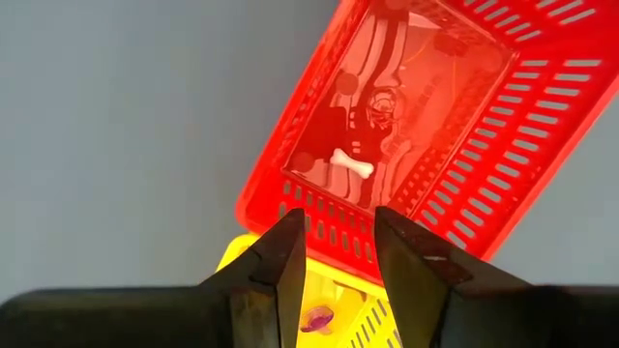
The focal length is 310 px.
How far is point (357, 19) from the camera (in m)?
0.16
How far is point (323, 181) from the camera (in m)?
0.18
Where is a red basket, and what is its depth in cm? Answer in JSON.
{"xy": [455, 93], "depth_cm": 17.7}
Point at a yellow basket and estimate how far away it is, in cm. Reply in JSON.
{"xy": [360, 328], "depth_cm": 20.4}
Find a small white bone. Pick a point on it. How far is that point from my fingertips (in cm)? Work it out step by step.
Where the fingertips would meet: at (338, 226), depth ≈ 10.9 cm
Small white bone: at (360, 167), depth ≈ 18.0 cm
Ahead = object depth − fingertip depth = 18.0 − 10.9 = 7.1 cm
Right of the fingertips ≈ 1.9 cm
Down from the fingertips ≈ -2.2 cm
Straight-line distance = √(ahead² + right² + down²) = √(7.1² + 1.9² + (-2.2)²) = 7.7 cm
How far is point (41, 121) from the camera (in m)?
0.17
